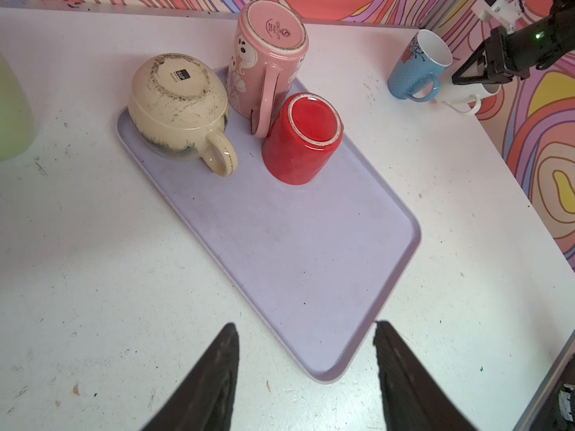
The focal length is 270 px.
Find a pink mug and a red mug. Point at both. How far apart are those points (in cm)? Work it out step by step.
Pink mug: at (271, 37), depth ≈ 30.9 cm
Red mug: at (303, 139), depth ≈ 30.9 cm
Gap in the image plane ≈ 11.6 cm
Depth gap = 30.9 - 30.9 = 0.0 cm
Straight-line distance = sqrt(gap in the image plane^2 + depth gap^2) = sqrt(11.6^2 + 0.0^2) = 11.6 cm
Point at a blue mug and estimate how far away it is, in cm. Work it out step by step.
Location: (424, 62)
Edge pixels: (400, 57), (437, 76)
Apparent span = sqrt((437 - 400)^2 + (76 - 57)^2) = 42 px
True span ≈ 7.6 cm
Distance = focal length * true span / apparent span = 270 * 7.6 / 42 = 48.9 cm
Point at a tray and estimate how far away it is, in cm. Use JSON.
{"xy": [314, 246], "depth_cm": 35.5}
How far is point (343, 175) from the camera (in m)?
0.420
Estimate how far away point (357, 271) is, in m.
0.365
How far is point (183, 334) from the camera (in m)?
0.265
